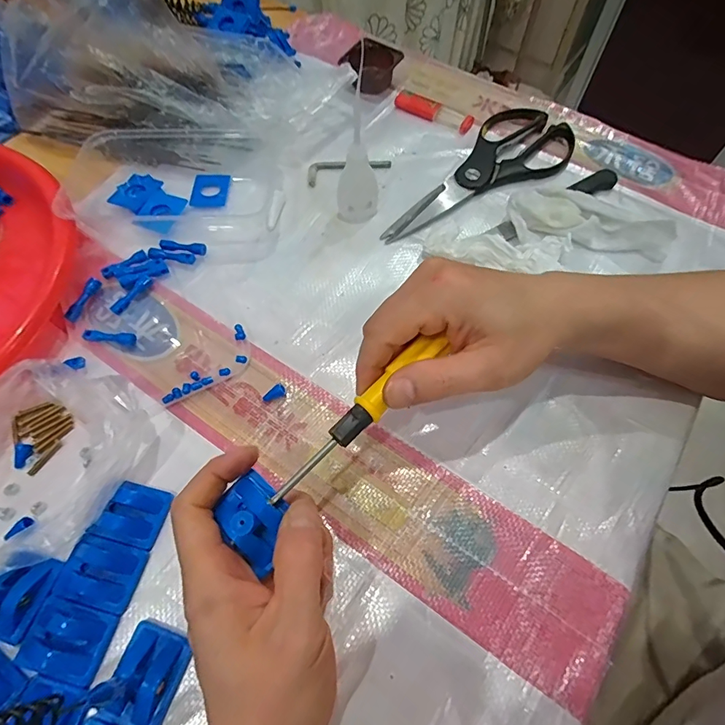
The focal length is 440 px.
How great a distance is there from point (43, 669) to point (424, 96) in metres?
0.55

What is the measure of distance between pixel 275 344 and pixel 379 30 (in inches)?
43.83

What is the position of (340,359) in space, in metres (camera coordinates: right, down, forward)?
(-0.016, -0.002, 0.322)

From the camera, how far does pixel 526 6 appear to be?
1.50 m

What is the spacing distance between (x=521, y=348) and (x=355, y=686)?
7.79 inches

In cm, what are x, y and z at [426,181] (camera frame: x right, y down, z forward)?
(6.0, -16.8, 41.0)

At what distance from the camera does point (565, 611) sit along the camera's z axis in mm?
249

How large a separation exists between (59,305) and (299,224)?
201 millimetres

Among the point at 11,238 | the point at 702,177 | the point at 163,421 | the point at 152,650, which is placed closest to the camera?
the point at 152,650

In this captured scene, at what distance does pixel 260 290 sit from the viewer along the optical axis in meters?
0.35

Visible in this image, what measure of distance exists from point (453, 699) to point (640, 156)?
19.00 inches

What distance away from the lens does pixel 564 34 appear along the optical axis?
159.3 cm

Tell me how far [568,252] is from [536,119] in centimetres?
17.5

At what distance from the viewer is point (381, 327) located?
23.1 centimetres

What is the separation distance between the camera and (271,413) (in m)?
0.30

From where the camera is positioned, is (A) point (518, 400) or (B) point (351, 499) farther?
(A) point (518, 400)

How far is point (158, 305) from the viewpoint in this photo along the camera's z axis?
34.4cm

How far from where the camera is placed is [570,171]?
0.42 metres

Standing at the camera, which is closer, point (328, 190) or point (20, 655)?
point (20, 655)

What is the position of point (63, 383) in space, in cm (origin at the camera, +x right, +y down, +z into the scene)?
(-20.4, 1.4, 30.0)

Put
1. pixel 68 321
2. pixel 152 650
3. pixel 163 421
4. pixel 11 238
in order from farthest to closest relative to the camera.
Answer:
pixel 11 238 > pixel 68 321 > pixel 163 421 > pixel 152 650

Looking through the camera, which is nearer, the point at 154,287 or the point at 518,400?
the point at 518,400

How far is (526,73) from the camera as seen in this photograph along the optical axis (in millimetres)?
1722
